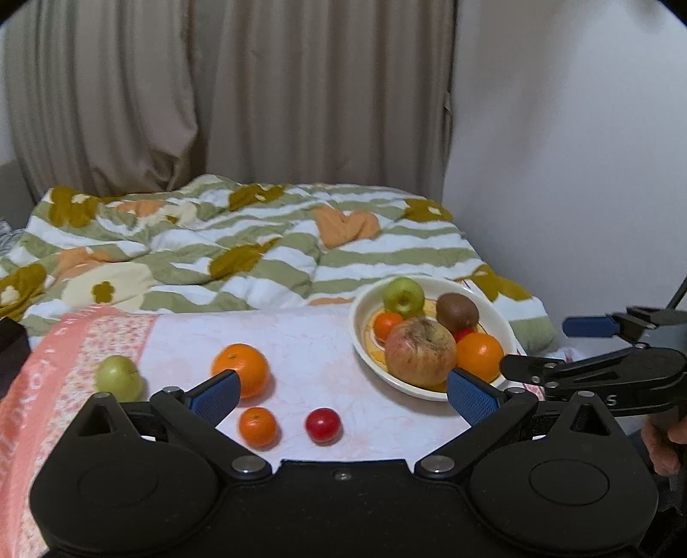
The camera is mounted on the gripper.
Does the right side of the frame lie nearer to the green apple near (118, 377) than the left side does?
no

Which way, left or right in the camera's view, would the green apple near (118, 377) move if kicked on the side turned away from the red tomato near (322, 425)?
right

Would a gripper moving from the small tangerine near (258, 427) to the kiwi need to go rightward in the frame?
yes

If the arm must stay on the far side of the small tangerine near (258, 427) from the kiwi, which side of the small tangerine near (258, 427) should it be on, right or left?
left

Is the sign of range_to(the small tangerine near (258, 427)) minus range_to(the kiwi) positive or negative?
negative

